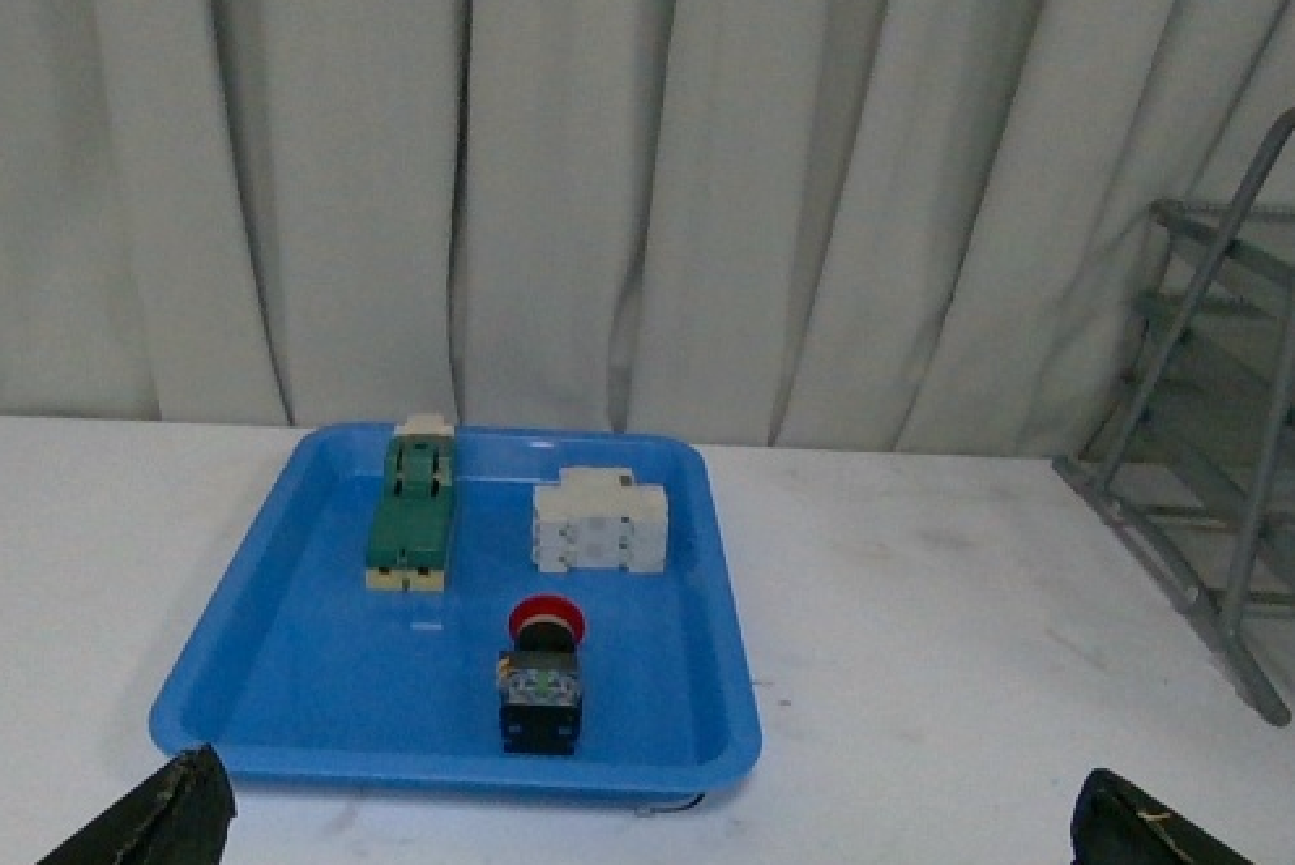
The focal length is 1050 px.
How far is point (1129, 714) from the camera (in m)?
0.511
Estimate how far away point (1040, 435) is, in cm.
74.0
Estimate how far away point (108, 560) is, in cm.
60.4
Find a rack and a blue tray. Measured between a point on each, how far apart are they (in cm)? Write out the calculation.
Rack: pixel (1233, 474), depth ≈ 58.9 cm
Blue tray: pixel (322, 680), depth ≈ 51.7 cm
Offset across the image ≈ 51.5 cm
Depth offset = 58.9 - 51.7 = 7.2 cm
Distance = sqrt(offset across the image^2 + depth offset^2) = sqrt(51.5^2 + 7.2^2) = 52.0 cm
